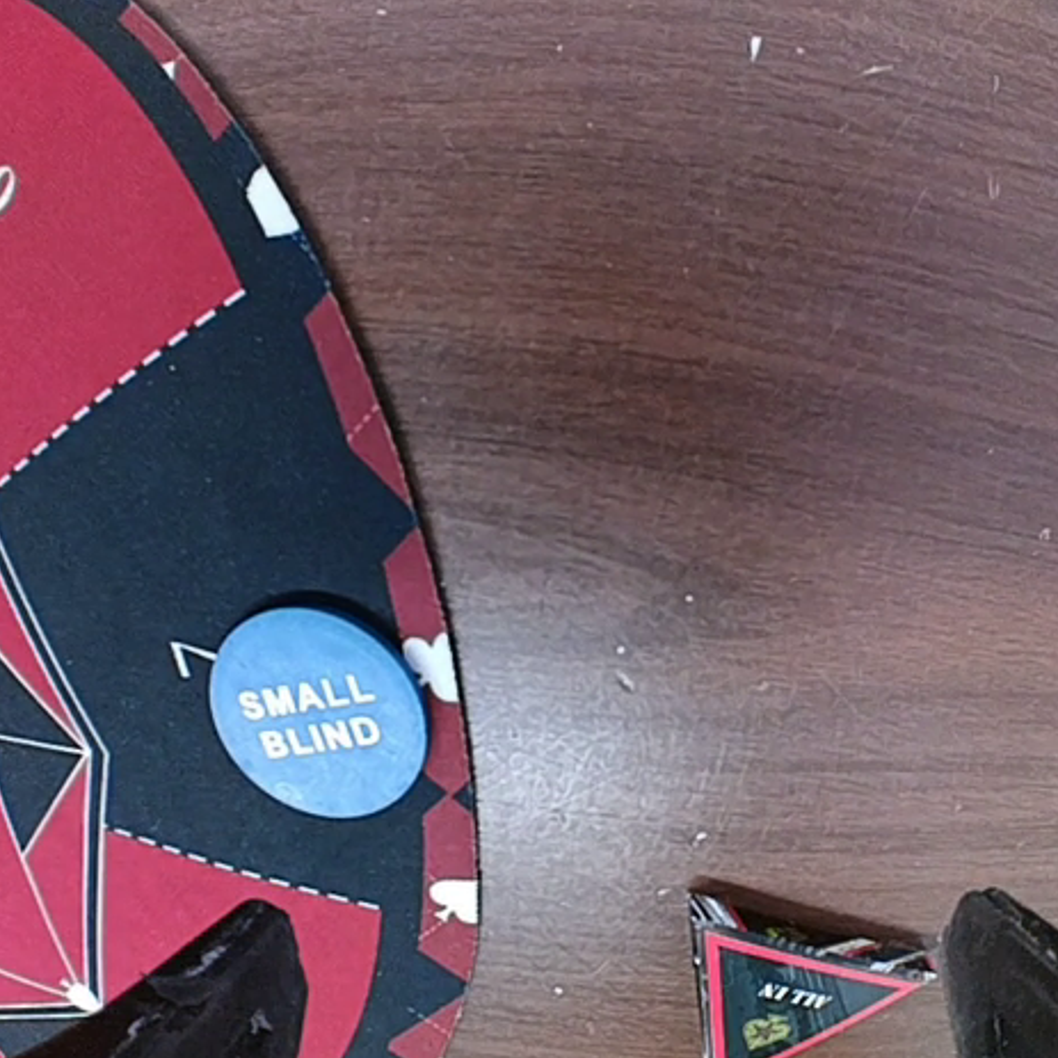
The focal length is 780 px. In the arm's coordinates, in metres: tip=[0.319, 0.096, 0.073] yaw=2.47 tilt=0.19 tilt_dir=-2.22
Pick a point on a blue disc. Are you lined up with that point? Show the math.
Blue disc: pixel (318, 714)
Going straight down, the gripper lands at: (622, 738)
Error right in the picture ≈ -0.062 m
Error up in the picture ≈ 0.007 m
Picture right, in the arm's axes = (cos(yaw), sin(yaw)) = (cos(2.47), sin(2.47)) = (-0.783, 0.622)
Picture up, in the arm's axes = (-sin(yaw), cos(yaw)) = (-0.622, -0.783)
Move = error right * picture right + error up * picture up = -0.062 * (-0.783, 0.622) + 0.007 * (-0.622, -0.783) = (0.044, -0.044) m
Goal = tip + move = (0.319, 0.096) + (0.044, -0.044) = (0.363, 0.052) m
Length of the move = sqrt(0.044^2 + (-0.044)^2) = 0.062 m
Lined up (within 0.02 m)? 0.062 >= 0.02, so no
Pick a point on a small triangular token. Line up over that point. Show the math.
Small triangular token: pixel (780, 988)
Going straight down, the gripper lands at: (622, 738)
Error right in the picture ≈ 0.036 m
Error up in the picture ≈ -0.067 m
Picture right, in the arm's axes = (cos(yaw), sin(yaw)) = (cos(2.47), sin(2.47)) = (-0.783, 0.622)
Picture up, in the arm's axes = (-sin(yaw), cos(yaw)) = (-0.622, -0.783)
Move = error right * picture right + error up * picture up = 0.036 * (-0.783, 0.622) + (-0.067) * (-0.622, -0.783) = (0.013, 0.075) m
Goal = tip + move = (0.319, 0.096) + (0.013, 0.075) = (0.332, 0.171) m
Length of the move = sqrt(0.013^2 + 0.075^2) = 0.076 m
Lined up before moving (within 0.02 m)? 0.076 >= 0.02, so no
